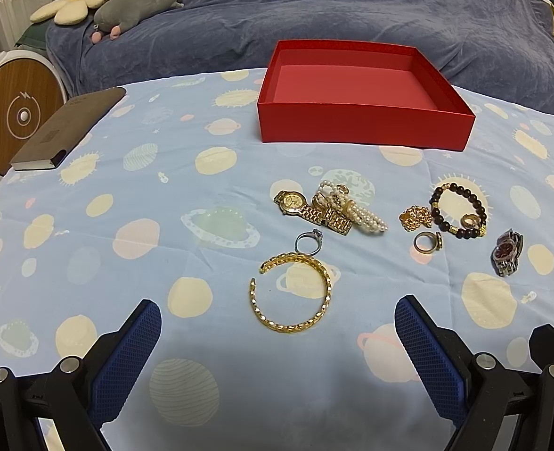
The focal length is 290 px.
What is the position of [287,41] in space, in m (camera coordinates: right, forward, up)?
(0.016, 0.417, 0.305)

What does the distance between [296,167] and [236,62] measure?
0.711 m

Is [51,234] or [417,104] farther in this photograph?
[417,104]

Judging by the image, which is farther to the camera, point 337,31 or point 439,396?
point 337,31

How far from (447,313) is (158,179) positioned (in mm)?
293

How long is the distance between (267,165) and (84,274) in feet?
0.674

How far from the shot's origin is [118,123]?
377mm

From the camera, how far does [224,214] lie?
250 mm

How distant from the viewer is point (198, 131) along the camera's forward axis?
1.105ft

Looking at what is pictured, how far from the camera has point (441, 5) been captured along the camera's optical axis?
788mm

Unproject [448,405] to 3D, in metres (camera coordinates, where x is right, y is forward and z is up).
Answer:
(0.048, 0.061, -0.052)

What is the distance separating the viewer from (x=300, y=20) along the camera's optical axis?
2.364 ft

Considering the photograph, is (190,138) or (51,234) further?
(190,138)

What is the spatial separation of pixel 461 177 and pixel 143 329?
0.307m

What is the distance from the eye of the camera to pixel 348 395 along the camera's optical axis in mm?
153

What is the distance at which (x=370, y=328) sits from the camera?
0.588 feet

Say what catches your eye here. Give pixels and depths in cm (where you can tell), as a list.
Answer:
- wooden disc [20, 116]
- silver watch [507, 253]: 19.2 cm
- gold watch [302, 206]: 24.6 cm
- brown notebook [71, 130]: 35.8 cm
- gold ring [427, 241]
- pearl bracelet [354, 211]

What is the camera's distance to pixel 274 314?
19.1 cm
